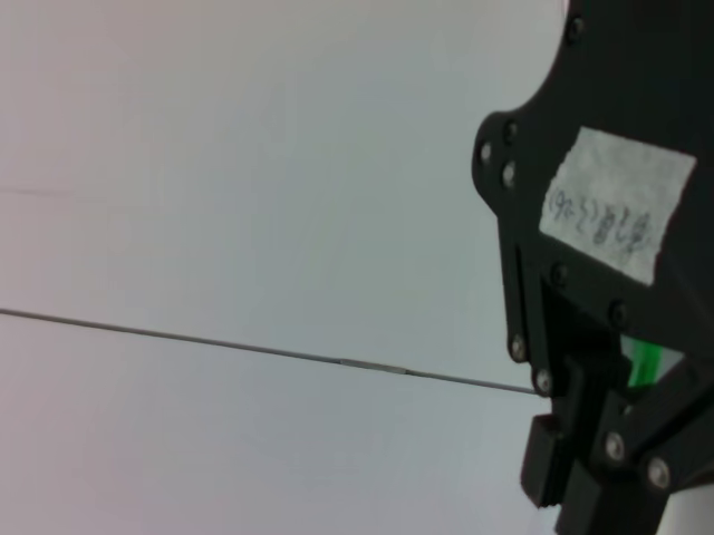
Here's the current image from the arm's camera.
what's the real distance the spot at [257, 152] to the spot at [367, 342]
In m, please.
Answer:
0.150 meters
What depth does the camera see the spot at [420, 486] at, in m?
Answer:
0.430 meters
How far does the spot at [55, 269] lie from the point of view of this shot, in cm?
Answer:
44.4 centimeters
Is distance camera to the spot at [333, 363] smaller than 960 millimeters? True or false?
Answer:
True
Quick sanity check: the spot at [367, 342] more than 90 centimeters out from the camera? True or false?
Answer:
False
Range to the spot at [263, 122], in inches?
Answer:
18.4 inches
